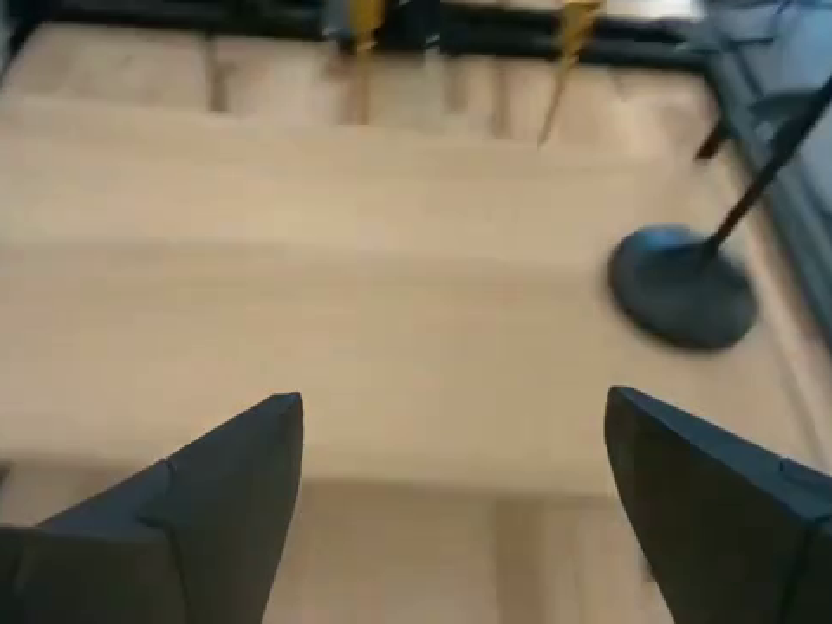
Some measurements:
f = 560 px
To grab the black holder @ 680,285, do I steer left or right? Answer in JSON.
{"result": "right"}

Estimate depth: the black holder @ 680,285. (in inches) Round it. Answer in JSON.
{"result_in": 10}

